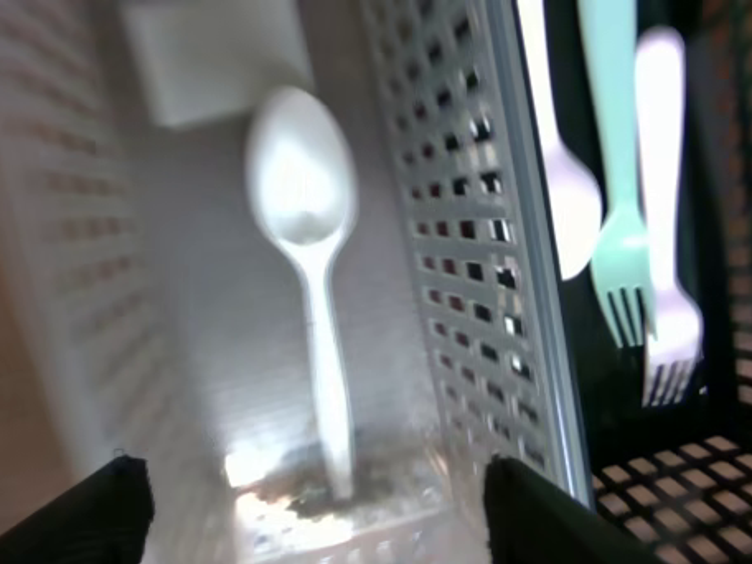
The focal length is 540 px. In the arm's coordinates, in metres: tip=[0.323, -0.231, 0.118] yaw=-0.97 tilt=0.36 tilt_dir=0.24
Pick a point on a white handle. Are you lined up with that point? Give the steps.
White handle: at (660, 50)
Where the gripper would land: (267, 341)
Error right in the image ≈ 0.152 m
Error up in the image ≈ 0.119 m
Image right, in the arm's axes = (cos(yaw), sin(yaw)) = (cos(-0.97), sin(-0.97)) = (0.565, -0.825)
Image up, in the arm's axes = (-sin(yaw), cos(yaw)) = (0.825, 0.565)
Move = error right · image right + error up · image up = 0.152 · (0.565, -0.825) + 0.119 · (0.825, 0.565) = (0.184, -0.058) m
Target = tip + move = (0.323, -0.231) + (0.184, -0.058) = (0.507, -0.289) m
Distance to move = √(0.184² + (-0.058)²) = 0.193 m
Lined up (within 0.02 m)? 0.193 ≥ 0.02, so no
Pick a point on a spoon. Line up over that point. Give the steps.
Spoon: at (300, 167)
Where the gripper would land: (267, 341)
Error right in the image ≈ 0.011 m
Error up in the image ≈ 0.070 m
Image right, in the arm's axes = (cos(yaw), sin(yaw)) = (cos(-0.97), sin(-0.97)) = (0.565, -0.825)
Image up, in the arm's axes = (-sin(yaw), cos(yaw)) = (0.825, 0.565)
Move = error right · image right + error up · image up = 0.011 · (0.565, -0.825) + 0.070 · (0.825, 0.565) = (0.064, 0.030) m
Target = tip + move = (0.323, -0.231) + (0.064, 0.030) = (0.387, -0.201) m
Distance to move = √(0.064² + 0.030²) = 0.071 m
Lined up before moving (within 0.02 m)? 0.071 ≥ 0.02, so no
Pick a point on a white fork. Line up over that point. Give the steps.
White fork: at (675, 340)
Where the gripper would land: (267, 341)
Error right in the image ≈ 0.174 m
Error up in the image ≈ 0.002 m
Image right, in the arm's axes = (cos(yaw), sin(yaw)) = (cos(-0.97), sin(-0.97)) = (0.565, -0.825)
Image up, in the arm's axes = (-sin(yaw), cos(yaw)) = (0.825, 0.565)
Move = error right · image right + error up · image up = 0.174 · (0.565, -0.825) + 0.002 · (0.825, 0.565) = (0.100, -0.142) m
Target = tip + move = (0.323, -0.231) + (0.100, -0.142) = (0.423, -0.373) m
Distance to move = √(0.100² + (-0.142)²) = 0.174 m
Lined up before moving (within 0.02 m)? 0.174 ≥ 0.02, so no
